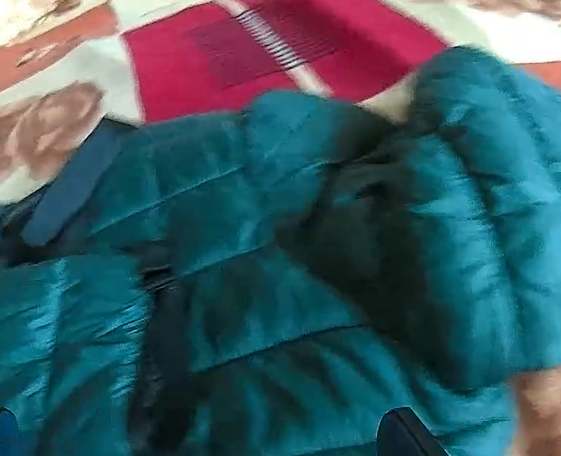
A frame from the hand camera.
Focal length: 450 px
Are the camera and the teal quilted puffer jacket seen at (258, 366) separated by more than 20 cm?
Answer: nope
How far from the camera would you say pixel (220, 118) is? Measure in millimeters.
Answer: ~276 mm
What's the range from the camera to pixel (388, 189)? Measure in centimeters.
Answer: ~18.2 cm
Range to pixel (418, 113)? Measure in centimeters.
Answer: ~19.8 cm
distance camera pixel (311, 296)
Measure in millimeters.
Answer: ~181 mm
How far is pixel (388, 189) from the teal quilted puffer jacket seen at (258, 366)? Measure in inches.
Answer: ~3.5 in
